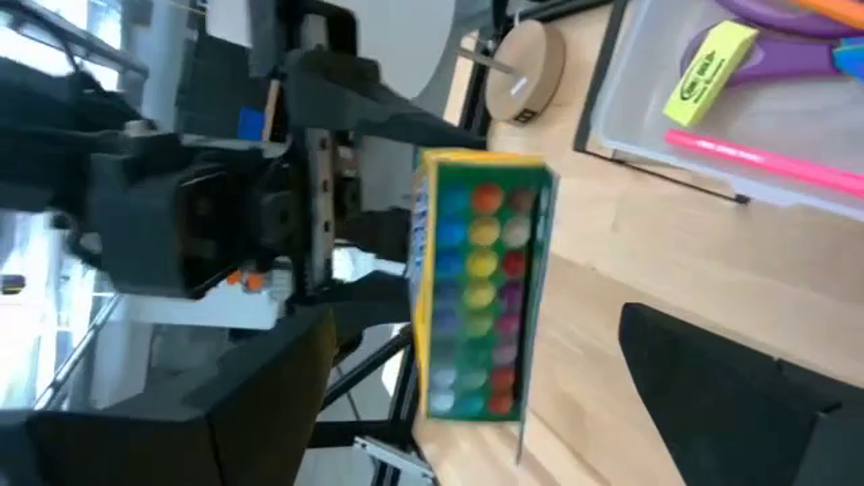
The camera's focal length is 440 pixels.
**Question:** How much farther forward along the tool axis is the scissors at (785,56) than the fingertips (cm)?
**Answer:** approximately 11.3 cm

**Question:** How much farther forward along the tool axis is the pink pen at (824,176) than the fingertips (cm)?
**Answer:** approximately 7.7 cm

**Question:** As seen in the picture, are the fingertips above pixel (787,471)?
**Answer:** yes

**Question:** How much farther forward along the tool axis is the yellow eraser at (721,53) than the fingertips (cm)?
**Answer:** approximately 13.3 cm

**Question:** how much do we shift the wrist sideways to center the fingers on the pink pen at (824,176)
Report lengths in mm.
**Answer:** 147 mm to the right

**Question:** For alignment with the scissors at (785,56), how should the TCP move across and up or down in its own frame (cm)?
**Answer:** 14.5 cm to the right, then 6.7 cm up

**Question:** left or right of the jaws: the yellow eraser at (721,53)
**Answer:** right

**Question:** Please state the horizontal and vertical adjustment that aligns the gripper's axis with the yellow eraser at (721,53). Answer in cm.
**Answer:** 12.9 cm to the right, then 7.0 cm up

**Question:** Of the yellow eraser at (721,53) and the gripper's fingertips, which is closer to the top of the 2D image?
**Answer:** the yellow eraser at (721,53)

